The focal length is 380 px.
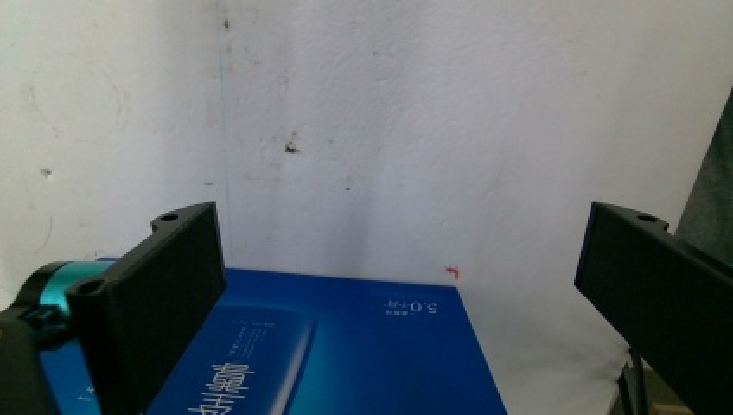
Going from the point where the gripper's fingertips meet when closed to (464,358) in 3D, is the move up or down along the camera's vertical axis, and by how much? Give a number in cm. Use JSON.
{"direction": "down", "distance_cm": 7.1}

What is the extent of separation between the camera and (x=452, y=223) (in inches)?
9.50

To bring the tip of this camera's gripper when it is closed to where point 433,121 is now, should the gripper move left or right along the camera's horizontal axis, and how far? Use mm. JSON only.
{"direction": "right", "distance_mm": 30}

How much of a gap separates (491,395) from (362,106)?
6.44 inches

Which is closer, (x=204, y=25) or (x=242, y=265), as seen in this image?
(x=204, y=25)

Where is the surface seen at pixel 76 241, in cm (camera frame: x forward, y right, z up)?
(24.4, -18.9, -2.3)

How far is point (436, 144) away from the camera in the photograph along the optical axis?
226 millimetres

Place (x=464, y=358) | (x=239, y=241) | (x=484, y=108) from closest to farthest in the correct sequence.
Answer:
1. (x=464, y=358)
2. (x=484, y=108)
3. (x=239, y=241)

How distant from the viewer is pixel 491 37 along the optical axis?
0.682ft

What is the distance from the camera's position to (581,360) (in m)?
0.275

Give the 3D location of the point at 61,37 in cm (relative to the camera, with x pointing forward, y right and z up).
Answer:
(20.7, -16.9, 9.5)

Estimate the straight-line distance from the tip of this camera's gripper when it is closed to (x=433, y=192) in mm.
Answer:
127

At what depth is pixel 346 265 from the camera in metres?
0.249

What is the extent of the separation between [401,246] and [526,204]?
0.274 ft

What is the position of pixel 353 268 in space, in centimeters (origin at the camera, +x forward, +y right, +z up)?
(25.0, -0.7, -4.1)

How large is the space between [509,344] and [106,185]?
29.2cm

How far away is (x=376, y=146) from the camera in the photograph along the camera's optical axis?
22.6 centimetres

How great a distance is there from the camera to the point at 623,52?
0.211m

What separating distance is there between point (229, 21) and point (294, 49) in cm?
3.8

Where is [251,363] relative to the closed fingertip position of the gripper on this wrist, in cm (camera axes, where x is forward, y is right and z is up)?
(6.0, -6.3, -6.6)

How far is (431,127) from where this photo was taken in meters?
0.223

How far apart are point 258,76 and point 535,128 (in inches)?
6.51

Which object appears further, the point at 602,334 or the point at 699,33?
the point at 602,334

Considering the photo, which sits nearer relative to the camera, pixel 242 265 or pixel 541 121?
pixel 541 121

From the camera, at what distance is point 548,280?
10.01 inches

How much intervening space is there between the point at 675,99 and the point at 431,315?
19.2cm

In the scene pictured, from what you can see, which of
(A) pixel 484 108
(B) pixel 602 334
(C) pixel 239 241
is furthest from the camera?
(B) pixel 602 334
